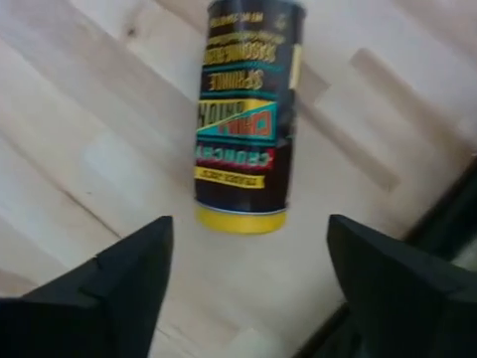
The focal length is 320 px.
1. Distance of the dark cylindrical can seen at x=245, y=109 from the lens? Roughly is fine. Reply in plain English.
It's about 6 inches away.
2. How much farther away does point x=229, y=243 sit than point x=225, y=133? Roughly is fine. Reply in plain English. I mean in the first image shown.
Point x=229, y=243 sits 2 inches further back.
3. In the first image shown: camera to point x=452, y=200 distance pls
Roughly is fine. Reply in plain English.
Estimated at 7 inches.
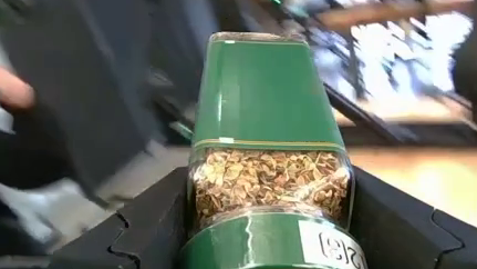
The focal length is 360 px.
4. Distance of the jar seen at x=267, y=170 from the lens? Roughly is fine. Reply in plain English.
The camera is 3 inches from the jar seen at x=267, y=170.
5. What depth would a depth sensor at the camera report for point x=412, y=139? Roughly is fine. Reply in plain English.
Depth: 24 inches.
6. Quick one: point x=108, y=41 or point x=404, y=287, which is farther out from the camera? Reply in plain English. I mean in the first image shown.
Point x=108, y=41 is more distant.
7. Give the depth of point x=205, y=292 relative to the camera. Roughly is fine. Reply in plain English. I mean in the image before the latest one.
Depth: 8 inches.
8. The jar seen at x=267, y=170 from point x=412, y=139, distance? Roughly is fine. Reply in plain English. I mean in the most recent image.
I'd say 23 inches.
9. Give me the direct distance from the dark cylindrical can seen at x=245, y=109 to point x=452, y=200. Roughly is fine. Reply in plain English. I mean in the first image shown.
roughly 5 inches
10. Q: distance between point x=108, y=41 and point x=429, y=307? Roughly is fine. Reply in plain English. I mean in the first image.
It's about 8 inches.
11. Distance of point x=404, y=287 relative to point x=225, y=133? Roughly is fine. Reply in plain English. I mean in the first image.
4 inches
